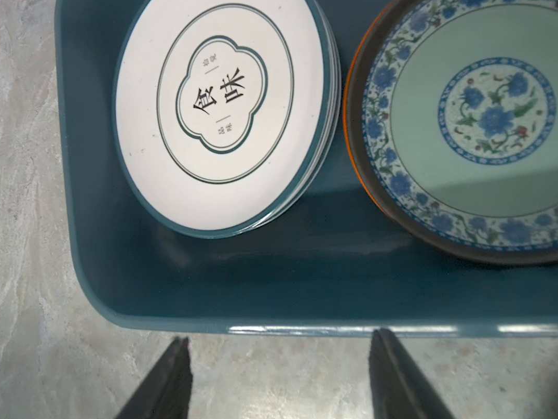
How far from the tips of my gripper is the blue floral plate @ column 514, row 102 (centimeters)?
17.3 centimeters
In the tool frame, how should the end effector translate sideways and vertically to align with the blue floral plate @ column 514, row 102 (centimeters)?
right by 12.4 centimeters, up by 3.1 centimeters
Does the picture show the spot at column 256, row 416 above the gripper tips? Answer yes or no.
no
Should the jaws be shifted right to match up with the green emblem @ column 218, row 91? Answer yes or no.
no
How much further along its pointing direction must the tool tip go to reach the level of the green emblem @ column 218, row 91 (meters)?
0.175 meters
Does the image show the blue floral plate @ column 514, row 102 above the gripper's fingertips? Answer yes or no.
yes
